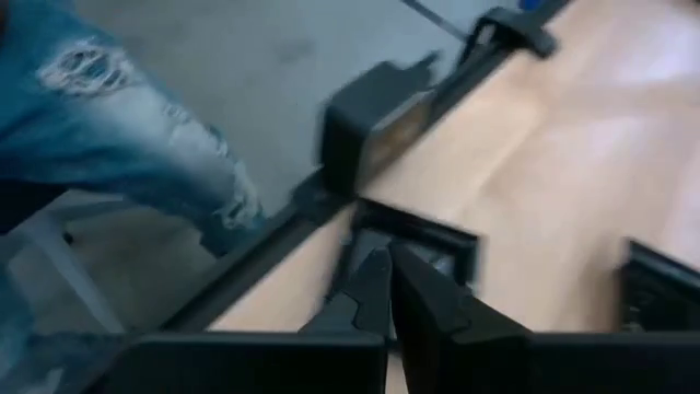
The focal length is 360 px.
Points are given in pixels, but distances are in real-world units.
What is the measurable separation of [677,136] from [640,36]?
0.12 metres

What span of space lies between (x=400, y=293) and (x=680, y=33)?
0.42 metres

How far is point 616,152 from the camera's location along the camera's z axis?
0.23 m

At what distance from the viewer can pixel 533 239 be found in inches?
7.09

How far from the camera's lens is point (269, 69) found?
86.5cm

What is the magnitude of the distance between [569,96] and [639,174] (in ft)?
0.23

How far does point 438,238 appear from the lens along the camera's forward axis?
16.4 cm

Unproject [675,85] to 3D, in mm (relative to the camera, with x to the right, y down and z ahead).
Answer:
(259, -89, 279)

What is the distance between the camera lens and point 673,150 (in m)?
0.24

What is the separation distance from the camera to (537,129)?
223mm

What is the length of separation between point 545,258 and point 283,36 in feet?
3.05

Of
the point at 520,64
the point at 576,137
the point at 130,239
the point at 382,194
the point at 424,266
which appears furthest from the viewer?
the point at 130,239

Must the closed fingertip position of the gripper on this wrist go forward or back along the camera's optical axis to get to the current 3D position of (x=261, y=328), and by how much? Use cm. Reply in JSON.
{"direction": "forward", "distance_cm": 2.8}

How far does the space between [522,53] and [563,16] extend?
0.278ft

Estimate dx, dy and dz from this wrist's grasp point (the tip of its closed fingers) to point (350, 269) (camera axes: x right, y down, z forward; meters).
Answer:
(-0.011, 0.013, 0.045)

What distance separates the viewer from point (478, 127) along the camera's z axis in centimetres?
21.5

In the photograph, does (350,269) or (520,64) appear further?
(520,64)

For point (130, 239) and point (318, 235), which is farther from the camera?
point (130, 239)

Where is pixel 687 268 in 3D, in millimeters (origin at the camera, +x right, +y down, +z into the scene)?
(164, 35, 170)

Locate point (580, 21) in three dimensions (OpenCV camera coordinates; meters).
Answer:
(0.201, -0.155, 0.307)

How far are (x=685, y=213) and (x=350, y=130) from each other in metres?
0.21

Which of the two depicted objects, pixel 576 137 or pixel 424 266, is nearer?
pixel 424 266

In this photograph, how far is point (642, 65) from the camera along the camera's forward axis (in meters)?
0.29

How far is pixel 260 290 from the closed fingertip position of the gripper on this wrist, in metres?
0.06

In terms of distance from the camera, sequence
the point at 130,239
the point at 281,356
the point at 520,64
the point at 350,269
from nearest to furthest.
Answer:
the point at 281,356, the point at 350,269, the point at 520,64, the point at 130,239

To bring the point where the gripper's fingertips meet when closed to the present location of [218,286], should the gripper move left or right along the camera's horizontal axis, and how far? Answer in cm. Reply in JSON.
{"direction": "left", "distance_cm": 6.6}

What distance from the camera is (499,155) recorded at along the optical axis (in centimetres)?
20.6
